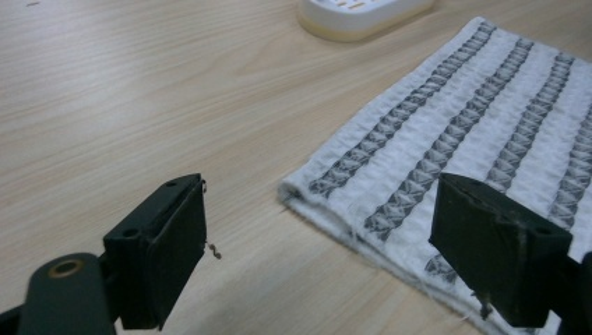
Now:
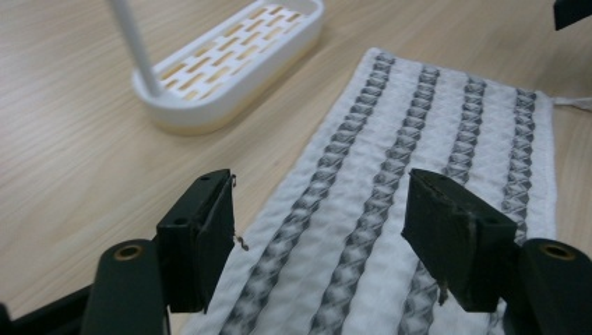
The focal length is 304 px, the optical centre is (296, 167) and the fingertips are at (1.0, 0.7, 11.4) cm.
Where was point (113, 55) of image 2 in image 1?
out of view
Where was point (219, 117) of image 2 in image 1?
[358, 31]
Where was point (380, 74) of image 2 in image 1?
[483, 34]
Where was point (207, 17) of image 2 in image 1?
out of view
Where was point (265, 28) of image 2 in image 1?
out of view
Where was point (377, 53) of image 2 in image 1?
[481, 20]
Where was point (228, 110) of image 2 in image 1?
[364, 28]
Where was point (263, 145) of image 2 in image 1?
[386, 58]
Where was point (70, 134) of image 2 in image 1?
[244, 21]
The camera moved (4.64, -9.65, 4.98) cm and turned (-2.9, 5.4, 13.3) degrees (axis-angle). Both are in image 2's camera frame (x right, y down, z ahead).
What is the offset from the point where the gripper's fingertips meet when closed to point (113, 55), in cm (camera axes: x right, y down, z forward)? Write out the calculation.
Match in image 1: out of view, so can't triangulate
Estimated depth ≈ 23.3 cm
Right of the camera = (x − centre x) × depth / focal length = (113 − 296) × 23.3 / 304 = -14.0 cm
Down from the camera = (y − centre y) × depth / focal length = (55 − 167) × 23.3 / 304 = -8.6 cm
Offset = (right, down, depth) − fingertips = (-14.0, -8.6, 23.3) − (1.0, 0.7, 11.4) = (-15.0, -9.3, 11.9) cm
Would closing now pinch that exact spot? no
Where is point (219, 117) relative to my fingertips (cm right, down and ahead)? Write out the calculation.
Match in image 1: (358, 31)
Lens distortion: small
With the camera's turn undone = (358, 31) rotated by (2.9, -5.4, -13.3) degrees = (295, 6)
Disparity in y = 6 − 117 = -111 px
Pixels from centre = 6 − 167 = -161 px
Depth = (focal length × move down − pixels from centre × move ahead) / disparity = (304 × (-9.65) − (-161) × 4.98) / (-111) = (-2933.6 − (-801.78)) / (-111) = -2131.82 / (-111) = 19.2 cm
Right of the camera = (x − centre x) × depth / focal length = (219 − 296) × 19.2 / 304 = -4.9 cm
Down from the camera = (y − centre y) × depth / focal length = (117 − 167) × 19.2 / 304 = -3.2 cm
Offset = (right, down, depth) − fingertips = (-4.9, -3.2, 19.2) − (1.0, 0.7, 11.4) = (-5.9, -3.9, 7.8) cm
Would closing now pinch that exact spot? no
